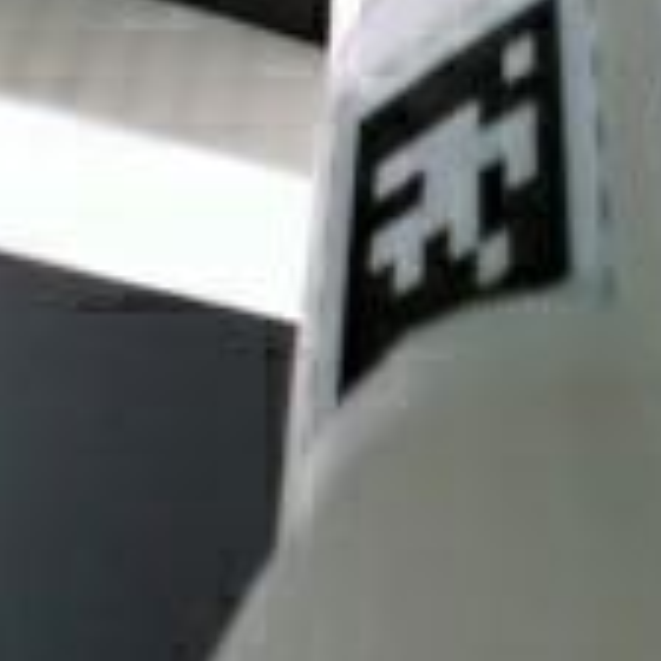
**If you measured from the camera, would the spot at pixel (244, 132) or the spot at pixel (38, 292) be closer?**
spot at pixel (244, 132)

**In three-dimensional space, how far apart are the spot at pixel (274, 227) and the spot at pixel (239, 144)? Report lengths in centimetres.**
1.1

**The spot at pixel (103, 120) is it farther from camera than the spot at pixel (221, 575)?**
no

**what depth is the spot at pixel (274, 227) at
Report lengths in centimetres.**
18.1

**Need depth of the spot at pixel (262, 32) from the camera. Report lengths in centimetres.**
20.2

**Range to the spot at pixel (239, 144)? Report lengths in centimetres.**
18.1

